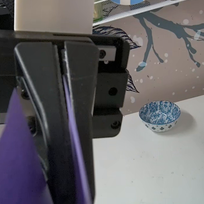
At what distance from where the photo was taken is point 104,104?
5.88 inches

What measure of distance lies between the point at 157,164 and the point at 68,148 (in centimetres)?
49.8

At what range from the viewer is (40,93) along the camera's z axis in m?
0.087

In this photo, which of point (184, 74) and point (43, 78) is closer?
point (43, 78)

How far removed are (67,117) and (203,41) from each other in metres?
0.774

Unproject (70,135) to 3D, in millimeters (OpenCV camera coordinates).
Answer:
(-13, 13, 78)

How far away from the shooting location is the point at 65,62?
0.102 metres

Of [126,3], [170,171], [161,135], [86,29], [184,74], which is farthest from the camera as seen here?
[184,74]

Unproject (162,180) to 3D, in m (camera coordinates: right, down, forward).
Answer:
(0.143, 0.178, 0.484)

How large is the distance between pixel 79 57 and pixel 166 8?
65.0cm

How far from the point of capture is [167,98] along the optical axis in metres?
0.817

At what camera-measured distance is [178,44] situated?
722 mm

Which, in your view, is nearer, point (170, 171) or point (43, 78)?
point (43, 78)

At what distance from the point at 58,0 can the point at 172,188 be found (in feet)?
1.515

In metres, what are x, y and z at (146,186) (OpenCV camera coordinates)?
(0.105, 0.190, 0.477)

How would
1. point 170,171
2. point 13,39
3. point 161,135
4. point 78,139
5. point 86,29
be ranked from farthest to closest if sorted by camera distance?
1. point 161,135
2. point 170,171
3. point 86,29
4. point 13,39
5. point 78,139

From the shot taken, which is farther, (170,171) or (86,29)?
(170,171)

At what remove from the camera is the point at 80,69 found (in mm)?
101

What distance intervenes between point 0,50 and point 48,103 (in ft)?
0.161

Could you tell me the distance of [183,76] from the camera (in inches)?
30.75

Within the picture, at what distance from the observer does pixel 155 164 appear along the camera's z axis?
52.6cm

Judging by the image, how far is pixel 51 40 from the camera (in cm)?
11.0
